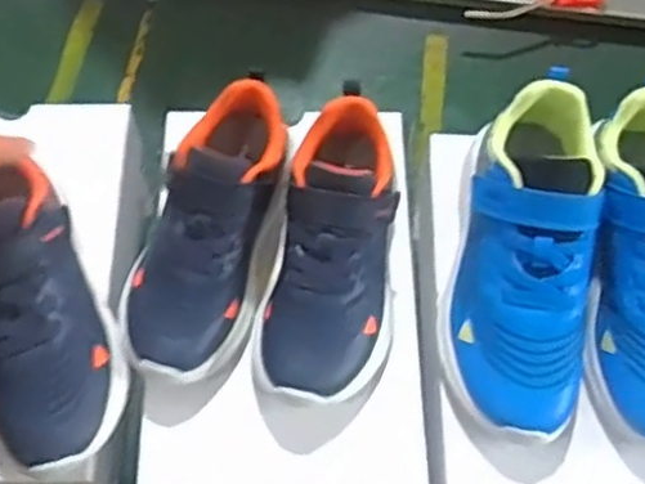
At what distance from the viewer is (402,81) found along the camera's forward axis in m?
0.818

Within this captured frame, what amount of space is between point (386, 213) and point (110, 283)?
0.656 feet

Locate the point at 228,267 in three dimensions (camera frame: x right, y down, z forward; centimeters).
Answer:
(-6.0, 1.6, 53.1)

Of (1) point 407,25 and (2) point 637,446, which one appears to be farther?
(1) point 407,25

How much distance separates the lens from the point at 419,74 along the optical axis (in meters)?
0.828

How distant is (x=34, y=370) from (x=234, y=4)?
0.503m

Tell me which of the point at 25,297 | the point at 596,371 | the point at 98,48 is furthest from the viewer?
the point at 98,48

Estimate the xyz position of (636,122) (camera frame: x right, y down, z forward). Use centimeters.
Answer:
(21.6, -8.2, 58.2)

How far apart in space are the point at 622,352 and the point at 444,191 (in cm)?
17.7

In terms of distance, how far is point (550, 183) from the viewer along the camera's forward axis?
1.706ft

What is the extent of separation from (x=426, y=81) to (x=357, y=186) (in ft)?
1.122

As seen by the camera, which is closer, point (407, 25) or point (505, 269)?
point (505, 269)

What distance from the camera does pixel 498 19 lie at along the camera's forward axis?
2.687 feet

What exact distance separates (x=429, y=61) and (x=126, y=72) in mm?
298

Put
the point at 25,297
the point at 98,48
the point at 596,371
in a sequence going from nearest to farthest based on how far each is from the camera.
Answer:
the point at 25,297 < the point at 596,371 < the point at 98,48

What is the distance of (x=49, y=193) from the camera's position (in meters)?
0.535

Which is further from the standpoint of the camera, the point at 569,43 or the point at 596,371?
the point at 569,43

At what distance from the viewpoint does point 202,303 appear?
52.7 centimetres

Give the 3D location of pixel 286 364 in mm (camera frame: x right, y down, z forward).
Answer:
(-22, 76, 517)

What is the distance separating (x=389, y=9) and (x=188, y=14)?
0.678 feet

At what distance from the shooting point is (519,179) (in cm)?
52.9

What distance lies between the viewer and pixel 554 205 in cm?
51.6

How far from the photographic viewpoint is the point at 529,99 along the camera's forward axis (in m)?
0.569
